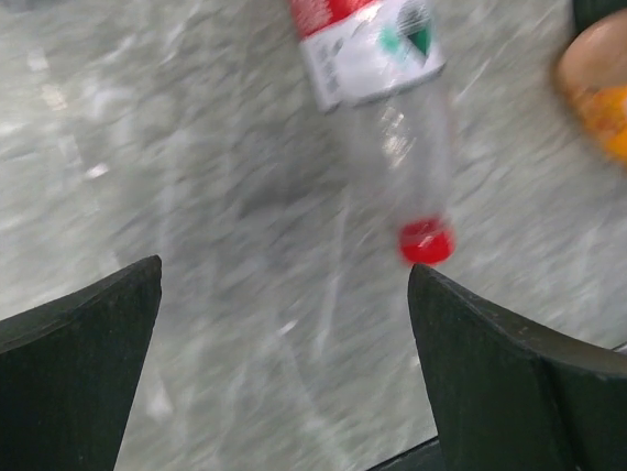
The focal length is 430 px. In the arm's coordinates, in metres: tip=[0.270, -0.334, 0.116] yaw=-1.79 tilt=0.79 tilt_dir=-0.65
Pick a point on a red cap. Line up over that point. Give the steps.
Red cap: pixel (426, 242)
Spot straight below the gripper: (221, 219)
Offset right in the image ≈ 0.105 m
Offset up in the image ≈ -0.010 m
Image right, in the arm's axes = (cos(yaw), sin(yaw)) = (cos(-1.79), sin(-1.79)) = (-0.217, -0.976)
Image up, in the arm's axes = (-sin(yaw), cos(yaw)) = (0.976, -0.217)
Move = offset right × image right + offset up × image up = 0.105 × (-0.217, -0.976) + (-0.010) × (0.976, -0.217) = (-0.033, -0.100) m
Goal = tip + move = (0.270, -0.334) + (-0.033, -0.100) = (0.237, -0.434) m
Length of the move = √((-0.033)² + (-0.100)²) = 0.105 m
Already lined up (within 0.02 m)? 0.105 ≥ 0.02, so no
